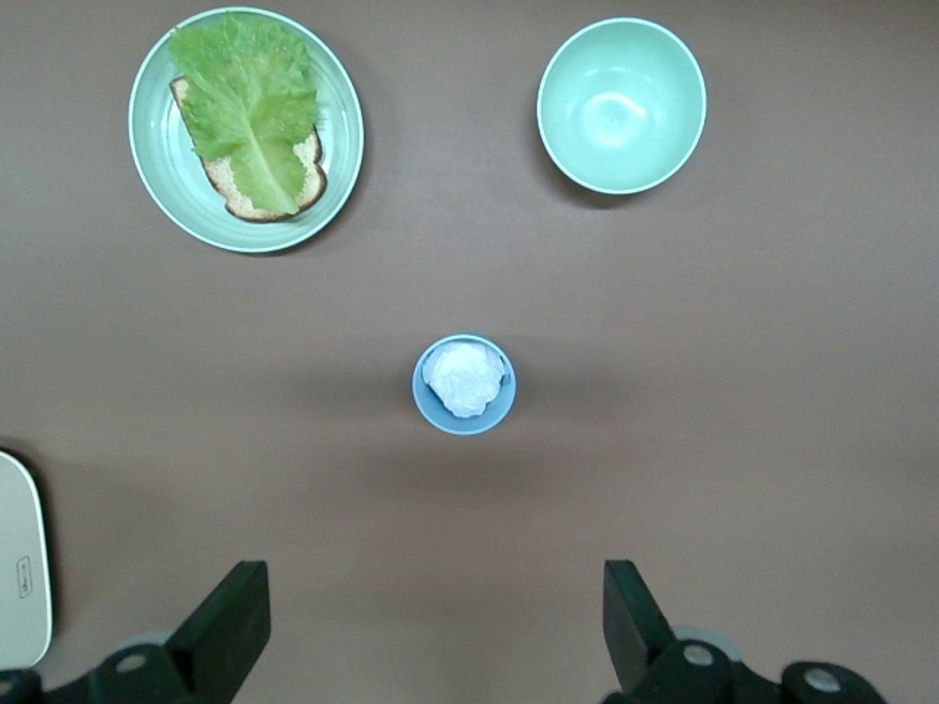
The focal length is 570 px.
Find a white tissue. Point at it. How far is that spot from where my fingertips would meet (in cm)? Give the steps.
Where the fingertips would meet: at (438, 573), depth ≈ 16.4 cm
White tissue: at (464, 373), depth ≈ 49.1 cm
Ahead = object depth - fingertip depth = 49.1 - 16.4 = 32.7 cm
Right of the fingertips ≈ 0.2 cm
Down from the fingertips ≈ -4.9 cm
Total distance = √(ahead² + right² + down²) = √(32.7² + 0.2² + (-4.9)²) = 33.1 cm
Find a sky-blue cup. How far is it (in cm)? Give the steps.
Location: (429, 402)
Edge pixels: (413, 384), (515, 384)
Apparent size = 515 - 413 = 102 px
Physical size ≈ 9.0 cm
Distance from the camera = focal length × physical size / apparent size = 570 × 9.0 / 102 = 50.3 cm
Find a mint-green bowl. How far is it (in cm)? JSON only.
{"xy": [621, 94], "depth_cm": 49.1}
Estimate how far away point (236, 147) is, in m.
0.477
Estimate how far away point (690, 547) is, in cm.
57.4
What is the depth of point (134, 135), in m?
0.488
